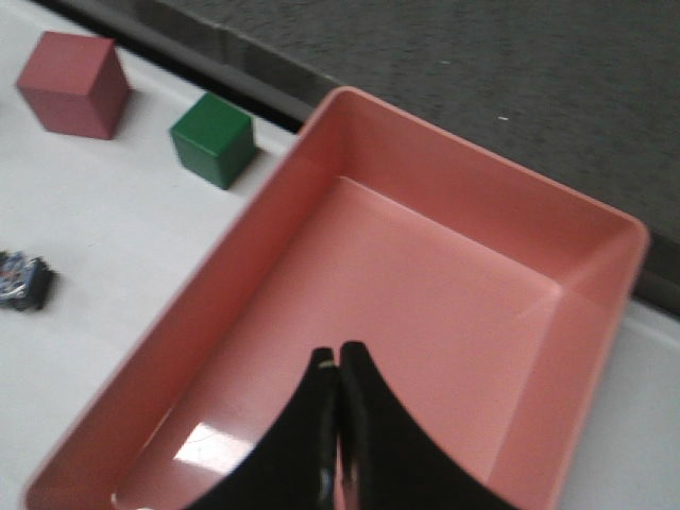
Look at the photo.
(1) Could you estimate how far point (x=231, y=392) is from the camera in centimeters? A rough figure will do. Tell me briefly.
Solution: 38 centimetres.
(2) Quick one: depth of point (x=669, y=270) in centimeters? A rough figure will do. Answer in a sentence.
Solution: It's about 38 centimetres away.
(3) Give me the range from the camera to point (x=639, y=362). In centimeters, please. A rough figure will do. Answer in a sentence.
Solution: It's about 42 centimetres away.
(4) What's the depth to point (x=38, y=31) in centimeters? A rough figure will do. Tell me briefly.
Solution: About 52 centimetres from the camera.
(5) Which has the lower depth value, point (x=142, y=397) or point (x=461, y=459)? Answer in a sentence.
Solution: Point (x=142, y=397) is closest.
